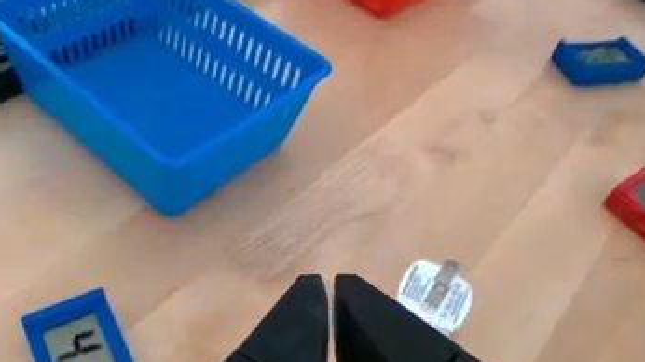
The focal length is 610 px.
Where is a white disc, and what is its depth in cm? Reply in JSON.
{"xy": [433, 295], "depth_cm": 25.3}
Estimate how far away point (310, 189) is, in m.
0.330
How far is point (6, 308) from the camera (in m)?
0.258
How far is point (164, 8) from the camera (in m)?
0.373
